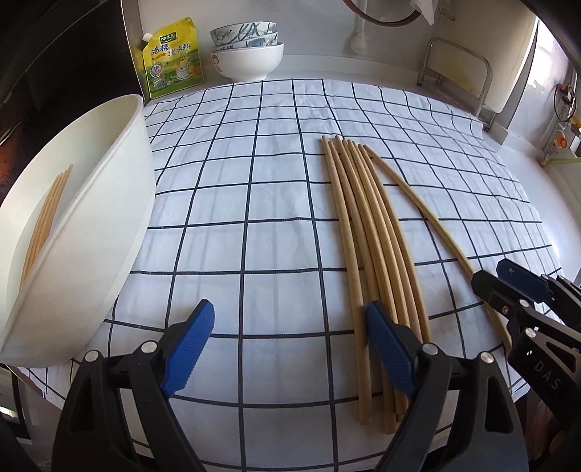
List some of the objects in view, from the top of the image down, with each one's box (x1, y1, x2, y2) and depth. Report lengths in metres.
white bowl: [211, 43, 284, 82]; 0.280 m
wooden chopstick: [322, 137, 372, 424]; 0.120 m
wooden chopstick: [332, 137, 396, 434]; 0.157 m
wooden chopstick: [346, 140, 410, 422]; 0.116 m
wooden chopstick: [348, 141, 422, 422]; 0.113 m
wooden chopstick: [329, 142, 396, 434]; 0.124 m
wooden chopstick: [358, 144, 431, 342]; 0.113 m

